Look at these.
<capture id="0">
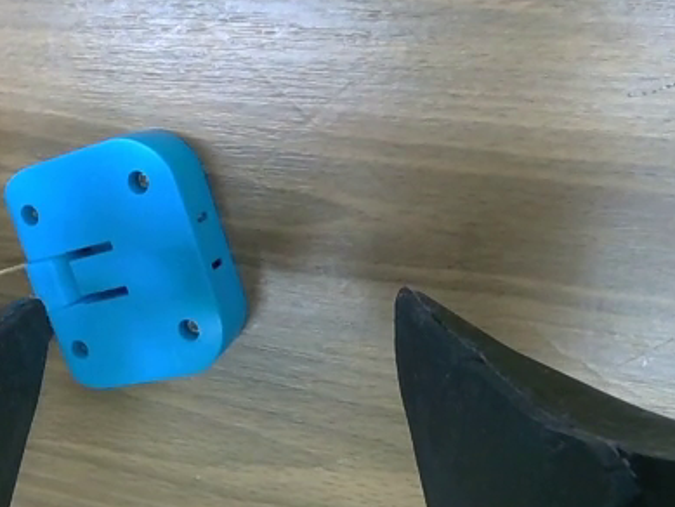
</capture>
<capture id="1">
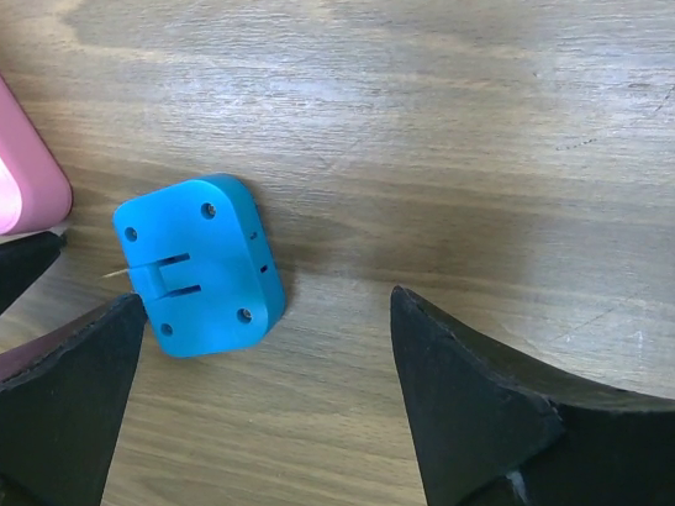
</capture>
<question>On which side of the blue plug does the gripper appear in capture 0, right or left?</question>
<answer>Right</answer>
